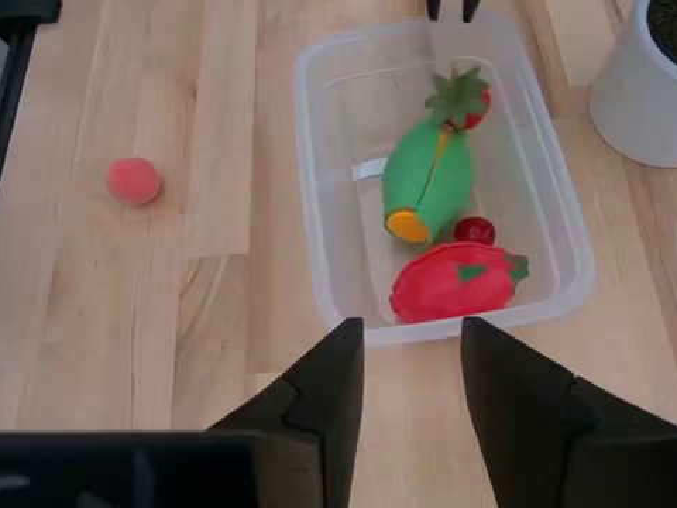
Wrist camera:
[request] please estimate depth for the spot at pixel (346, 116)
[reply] 29.3 cm.
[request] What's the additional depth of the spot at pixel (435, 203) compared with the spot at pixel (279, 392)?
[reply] 18.1 cm.
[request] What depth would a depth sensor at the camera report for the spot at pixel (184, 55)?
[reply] 37.8 cm.
